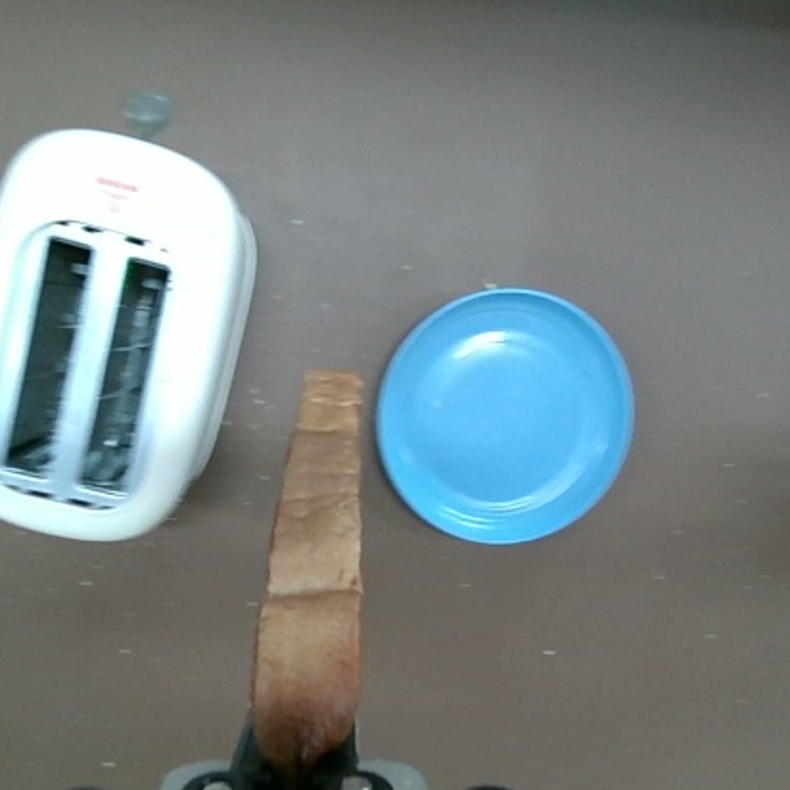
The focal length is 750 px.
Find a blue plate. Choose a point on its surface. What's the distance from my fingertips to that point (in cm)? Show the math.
Where the fingertips would meet: pixel (303, 730), depth ≈ 16.4 cm
Blue plate: pixel (507, 392), depth ≈ 58.4 cm
Ahead = object depth - fingertip depth = 58.4 - 16.4 = 42.0 cm
Right of the fingertips ≈ 13.4 cm
Down from the fingertips ≈ -10.7 cm
Total distance = √(ahead² + right² + down²) = √(42.0² + 13.4² + (-10.7)²) = 45.4 cm
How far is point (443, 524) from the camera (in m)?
0.58
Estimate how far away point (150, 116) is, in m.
0.40
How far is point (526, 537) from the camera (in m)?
0.59
